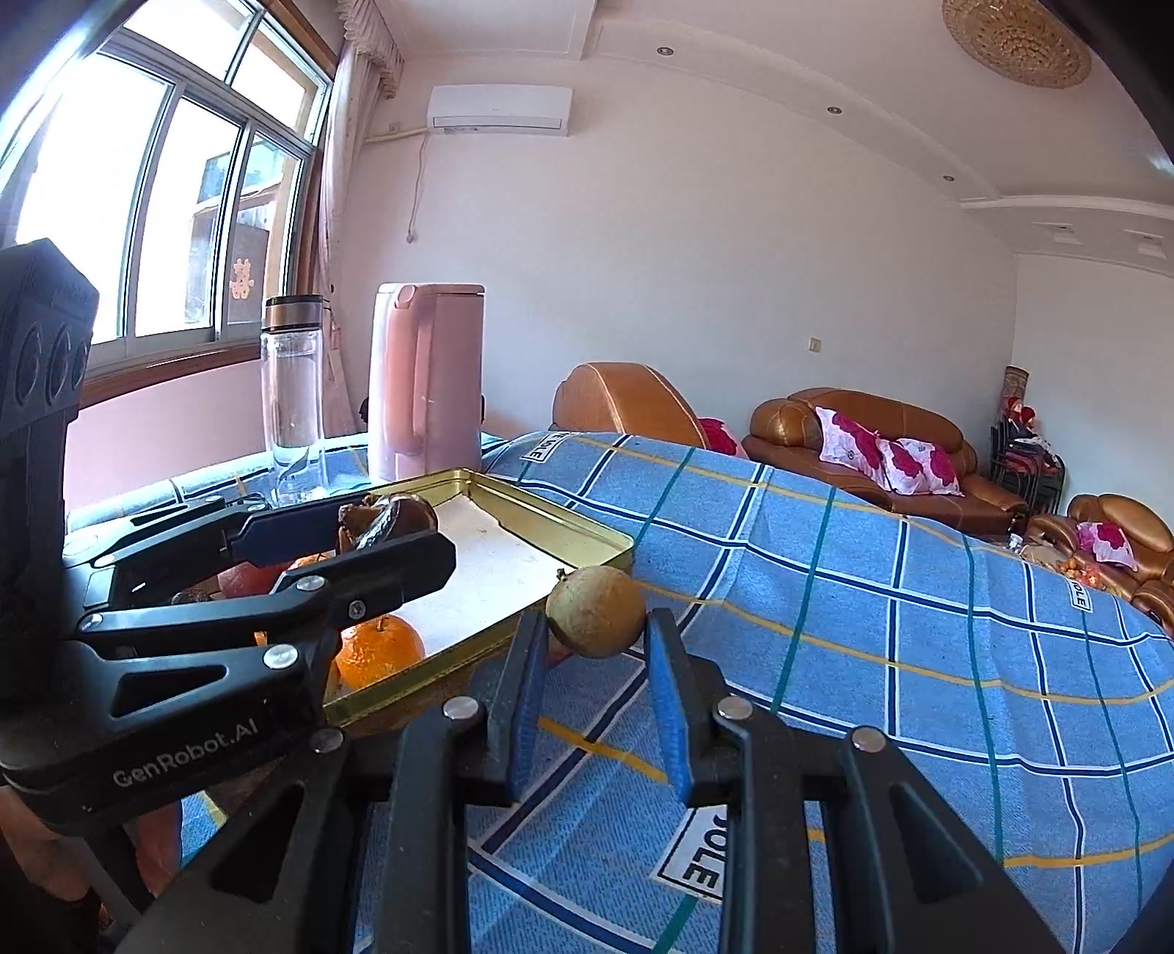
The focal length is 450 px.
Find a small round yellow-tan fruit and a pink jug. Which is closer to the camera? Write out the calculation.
Small round yellow-tan fruit: pixel (596, 604), depth ~ 11.4 cm
Pink jug: pixel (425, 336), depth ~ 38.8 cm
Compare the depths: 11.4 < 38.8
Closer to the camera: small round yellow-tan fruit
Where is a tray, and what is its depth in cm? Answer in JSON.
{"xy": [572, 538], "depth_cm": 33.3}
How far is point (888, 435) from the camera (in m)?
2.447
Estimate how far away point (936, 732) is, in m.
0.187
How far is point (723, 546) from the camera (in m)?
0.380
